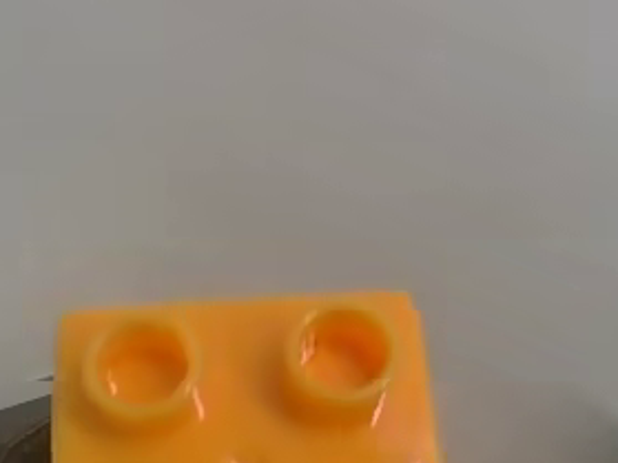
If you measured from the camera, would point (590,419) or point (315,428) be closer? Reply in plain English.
Measured from the camera, the closer of point (590,419) and point (315,428) is point (315,428).

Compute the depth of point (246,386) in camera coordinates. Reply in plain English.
Point (246,386) is at a depth of 8.2 cm.

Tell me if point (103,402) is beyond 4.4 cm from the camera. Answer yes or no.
yes

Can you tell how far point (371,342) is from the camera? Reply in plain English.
From the lens, point (371,342) is about 8.5 cm away.

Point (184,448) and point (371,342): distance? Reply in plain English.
Taking depth into account, point (184,448) and point (371,342) are 2.1 cm apart.

